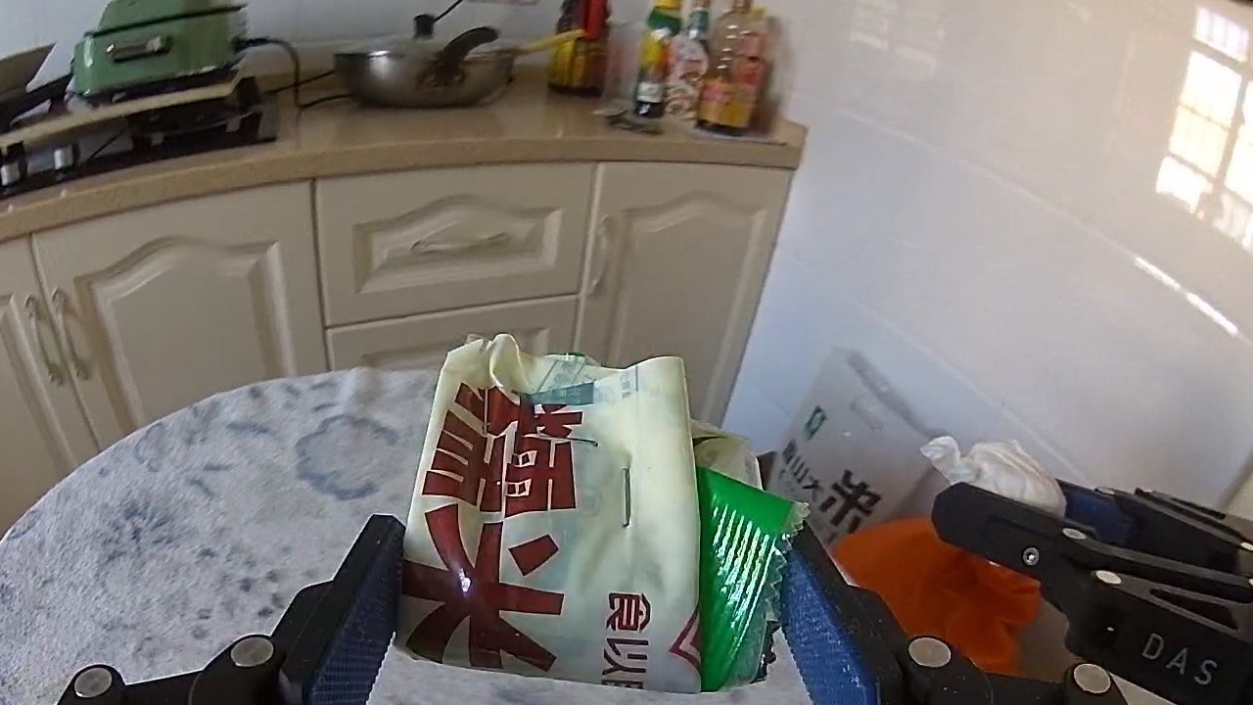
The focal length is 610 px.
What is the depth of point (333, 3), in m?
0.94
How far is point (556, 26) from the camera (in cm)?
106.1
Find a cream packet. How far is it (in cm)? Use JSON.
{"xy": [556, 519], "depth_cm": 9.8}
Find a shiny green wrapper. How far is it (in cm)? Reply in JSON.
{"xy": [737, 568], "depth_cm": 9.3}
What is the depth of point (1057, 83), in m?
0.54
